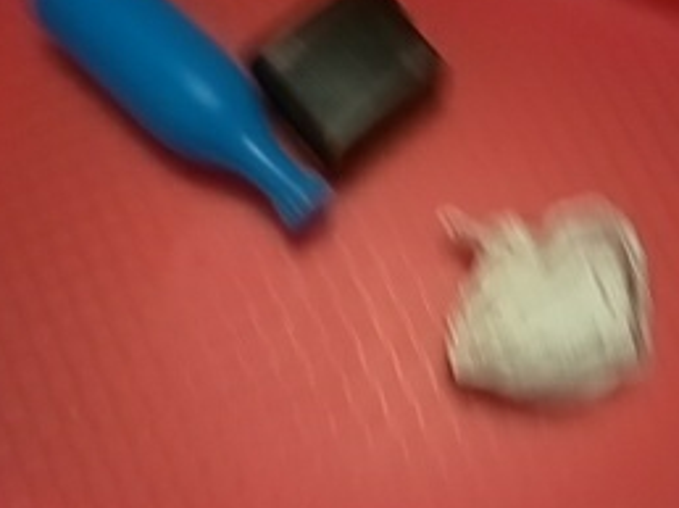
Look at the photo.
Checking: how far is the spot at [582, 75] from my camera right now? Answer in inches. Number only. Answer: 12
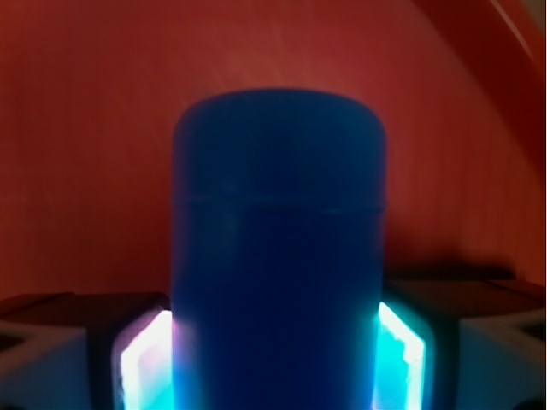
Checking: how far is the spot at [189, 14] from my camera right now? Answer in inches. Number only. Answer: 3
